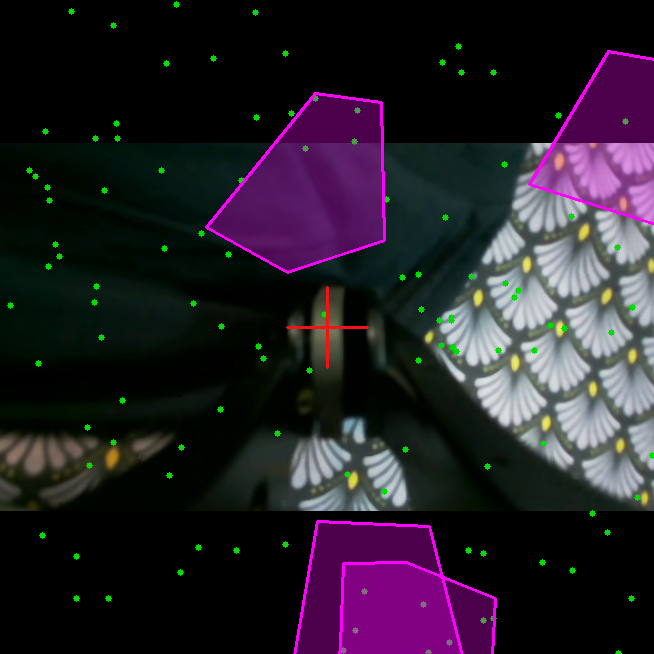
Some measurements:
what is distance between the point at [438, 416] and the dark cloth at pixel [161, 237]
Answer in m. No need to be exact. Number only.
0.09
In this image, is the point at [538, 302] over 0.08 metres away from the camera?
Yes.
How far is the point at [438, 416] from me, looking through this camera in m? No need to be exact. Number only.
0.07
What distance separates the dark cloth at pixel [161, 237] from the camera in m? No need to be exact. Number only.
0.11
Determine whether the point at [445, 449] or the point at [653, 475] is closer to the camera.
point at [445, 449]
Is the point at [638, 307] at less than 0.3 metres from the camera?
Yes.
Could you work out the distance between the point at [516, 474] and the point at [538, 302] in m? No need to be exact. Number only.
0.10
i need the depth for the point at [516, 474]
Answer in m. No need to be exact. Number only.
0.05
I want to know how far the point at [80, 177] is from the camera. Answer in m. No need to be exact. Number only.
0.10
